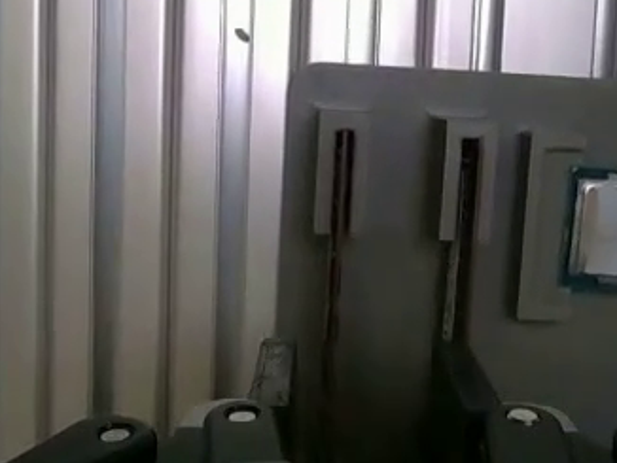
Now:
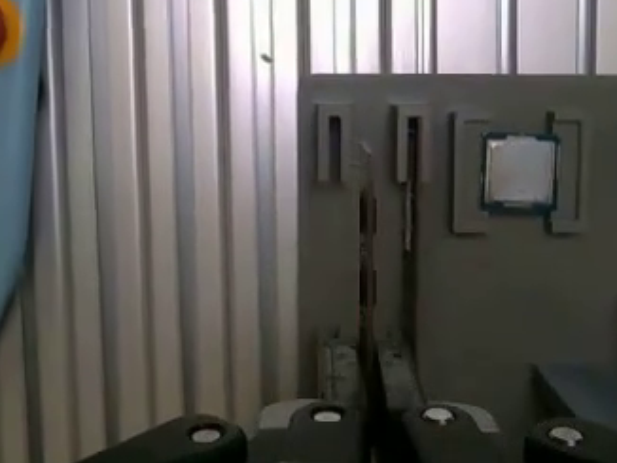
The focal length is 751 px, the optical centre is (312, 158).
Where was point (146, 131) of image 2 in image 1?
[53, 135]
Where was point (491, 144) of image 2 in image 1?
[584, 186]
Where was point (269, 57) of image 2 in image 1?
[247, 32]
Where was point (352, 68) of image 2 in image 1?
[373, 56]
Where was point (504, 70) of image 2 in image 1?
[602, 73]
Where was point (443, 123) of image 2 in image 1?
[511, 149]
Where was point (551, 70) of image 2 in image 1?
out of view
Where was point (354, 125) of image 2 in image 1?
[374, 144]
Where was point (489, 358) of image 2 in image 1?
out of view
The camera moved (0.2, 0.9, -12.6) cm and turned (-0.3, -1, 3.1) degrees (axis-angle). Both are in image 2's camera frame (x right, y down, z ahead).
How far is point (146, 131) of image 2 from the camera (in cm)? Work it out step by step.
In image 1: (53, 135)
Lens distortion: small
With the camera's turn undone = (53, 135) rotated by (0.3, 1, -3.1) degrees = (67, 145)
Disparity in x = 67 - 146 = -79 px
Pixels from centre = 67 - 312 = -245 px
Depth = (focal length × move right - pixels from centre × move ahead) / disparity = (751 × 0.2 - (-245) × (-12.6)) / (-79) = (150.2 - 3087) / (-79) = -2936.8 / (-79) = 37.2 cm
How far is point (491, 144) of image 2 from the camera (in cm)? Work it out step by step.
In image 1: (584, 186)
Lens distortion: small
With the camera's turn undone = (584, 186) rotated by (0.3, 1, -3.1) degrees = (600, 167)
Disparity in x = 600 - 491 = 109 px
Pixels from centre = 600 - 312 = 288 px
Depth = (focal length × move right - pixels from centre × move ahead) / disparity = (751 × 0.2 - 288 × (-12.6)) / 109 = (150.2 - (-3628.8)) / 109 = 3779 / 109 = 34.7 cm
